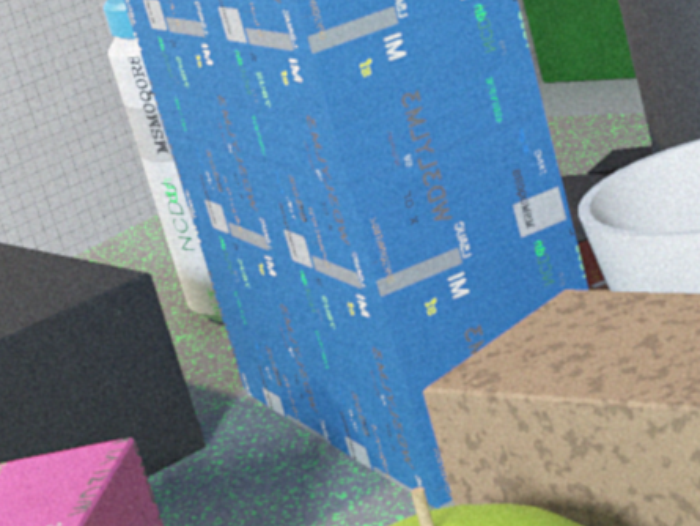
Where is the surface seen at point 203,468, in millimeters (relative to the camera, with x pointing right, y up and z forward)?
(-49, -69, 637)

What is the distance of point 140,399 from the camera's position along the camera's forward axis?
0.638 meters

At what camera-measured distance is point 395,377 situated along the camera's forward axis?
0.545 m

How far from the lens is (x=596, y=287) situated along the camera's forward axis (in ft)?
2.061

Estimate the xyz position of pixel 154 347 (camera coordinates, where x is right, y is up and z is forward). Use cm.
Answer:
(-6.6, -2.8, 63.9)

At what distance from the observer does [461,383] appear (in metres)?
0.435

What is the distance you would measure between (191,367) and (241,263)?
0.365ft

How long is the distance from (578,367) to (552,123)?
0.536 metres

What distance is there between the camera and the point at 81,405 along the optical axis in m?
0.625

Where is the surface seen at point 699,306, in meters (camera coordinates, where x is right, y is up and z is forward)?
(0.082, -0.010, 0.440)

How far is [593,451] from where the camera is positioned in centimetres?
41.0

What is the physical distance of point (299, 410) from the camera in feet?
2.104

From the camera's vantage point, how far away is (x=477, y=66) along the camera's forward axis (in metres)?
0.533

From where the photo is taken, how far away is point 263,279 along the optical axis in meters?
0.624
